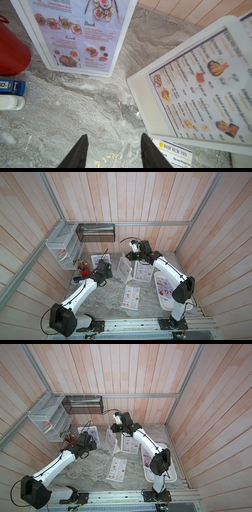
The side offset from the fingertips to the lilac special menu at (x=76, y=33) works out to 6.5 cm left.
Ignoring sideways offset, the lilac special menu at (x=76, y=33) is ahead of the fingertips along the gripper's pointing direction by 12.6 cm.
